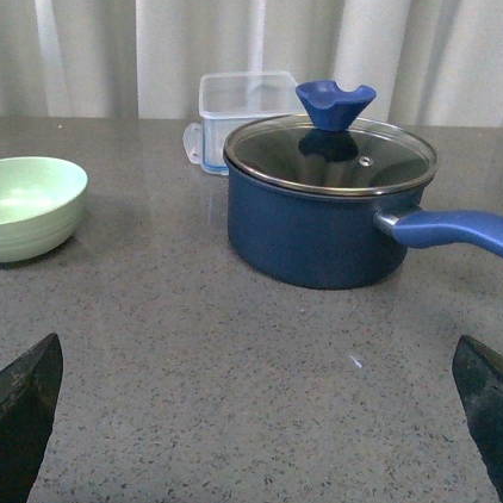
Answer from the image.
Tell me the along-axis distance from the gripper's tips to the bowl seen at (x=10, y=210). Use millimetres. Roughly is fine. 340
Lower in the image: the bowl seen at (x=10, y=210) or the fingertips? the fingertips
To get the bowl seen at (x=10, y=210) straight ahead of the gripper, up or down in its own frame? down
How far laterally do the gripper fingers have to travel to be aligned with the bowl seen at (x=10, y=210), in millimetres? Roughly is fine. left: 206
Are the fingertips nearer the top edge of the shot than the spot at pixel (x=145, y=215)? no
